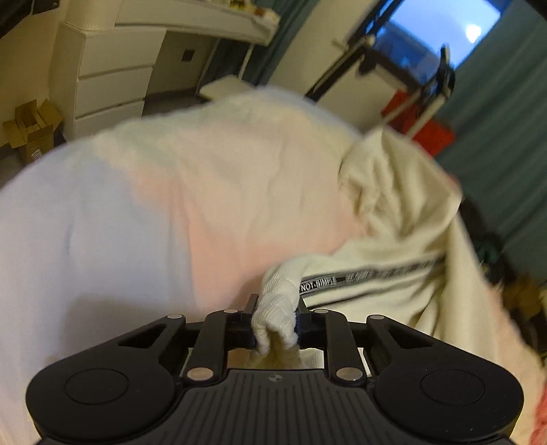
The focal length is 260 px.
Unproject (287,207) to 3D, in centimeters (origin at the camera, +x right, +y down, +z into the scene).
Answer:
(1.1, -3.6, 29.0)

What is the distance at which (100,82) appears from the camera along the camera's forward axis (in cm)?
65.0

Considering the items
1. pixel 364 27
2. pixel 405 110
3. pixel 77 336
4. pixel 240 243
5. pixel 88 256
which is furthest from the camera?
pixel 364 27

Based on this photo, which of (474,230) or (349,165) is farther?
(474,230)

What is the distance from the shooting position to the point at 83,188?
168 mm

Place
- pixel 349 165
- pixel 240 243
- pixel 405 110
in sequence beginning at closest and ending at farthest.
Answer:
pixel 240 243 → pixel 349 165 → pixel 405 110

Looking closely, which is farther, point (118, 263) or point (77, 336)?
point (118, 263)

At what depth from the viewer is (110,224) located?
6.71 inches

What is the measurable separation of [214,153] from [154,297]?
184 millimetres

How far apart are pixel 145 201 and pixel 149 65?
3.304 feet

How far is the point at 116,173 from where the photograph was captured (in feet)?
0.644

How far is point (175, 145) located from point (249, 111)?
202mm

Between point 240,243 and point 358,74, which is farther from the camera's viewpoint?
point 358,74

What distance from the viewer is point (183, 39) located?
119.0 centimetres

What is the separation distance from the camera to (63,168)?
0.162 m

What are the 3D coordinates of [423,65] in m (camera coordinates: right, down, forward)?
(0.949, -1.133, 1.177)

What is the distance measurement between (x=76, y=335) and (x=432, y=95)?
1176mm

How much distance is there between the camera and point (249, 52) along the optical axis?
4.416ft

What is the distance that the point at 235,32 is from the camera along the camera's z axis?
102.0 cm

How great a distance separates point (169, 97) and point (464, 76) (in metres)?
1.934

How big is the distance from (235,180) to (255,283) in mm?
120

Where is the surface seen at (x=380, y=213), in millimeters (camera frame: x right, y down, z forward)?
(150, -38, 351)

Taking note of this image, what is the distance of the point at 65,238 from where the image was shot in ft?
0.459
